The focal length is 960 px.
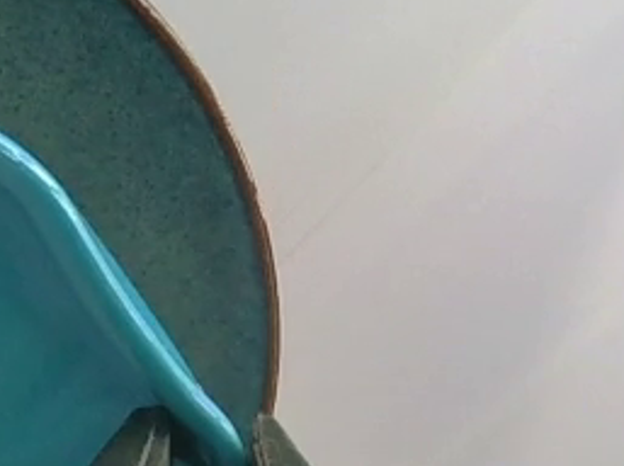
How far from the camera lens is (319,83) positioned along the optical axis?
0.742 metres

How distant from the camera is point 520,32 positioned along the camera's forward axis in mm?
879

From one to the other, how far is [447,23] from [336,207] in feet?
0.711

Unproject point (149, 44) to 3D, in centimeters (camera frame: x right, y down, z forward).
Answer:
(-3.2, -3.7, 18.8)

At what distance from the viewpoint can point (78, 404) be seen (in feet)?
0.495

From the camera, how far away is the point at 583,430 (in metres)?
0.838

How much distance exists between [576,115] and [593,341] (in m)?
0.195

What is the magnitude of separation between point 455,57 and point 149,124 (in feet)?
2.317

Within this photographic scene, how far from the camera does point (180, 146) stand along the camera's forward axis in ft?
0.637

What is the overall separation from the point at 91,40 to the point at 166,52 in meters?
0.015

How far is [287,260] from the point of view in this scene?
37.65 inches

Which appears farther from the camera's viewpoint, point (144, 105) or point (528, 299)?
point (528, 299)

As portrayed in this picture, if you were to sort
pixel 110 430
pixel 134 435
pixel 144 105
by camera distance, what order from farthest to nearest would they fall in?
pixel 144 105 > pixel 110 430 > pixel 134 435

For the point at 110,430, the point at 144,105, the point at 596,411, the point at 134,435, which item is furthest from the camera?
the point at 596,411

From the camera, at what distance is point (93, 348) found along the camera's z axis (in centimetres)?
14.3

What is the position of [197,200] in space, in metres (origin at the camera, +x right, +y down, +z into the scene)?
(-0.024, -0.007, 0.197)

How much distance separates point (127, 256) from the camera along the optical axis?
19.9cm

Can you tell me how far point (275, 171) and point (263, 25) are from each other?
186mm

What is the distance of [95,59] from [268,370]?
0.240 feet

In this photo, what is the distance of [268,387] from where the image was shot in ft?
0.675

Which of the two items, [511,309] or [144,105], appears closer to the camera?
[144,105]

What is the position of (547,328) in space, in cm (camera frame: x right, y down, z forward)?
(20.4, 8.5, 85.5)
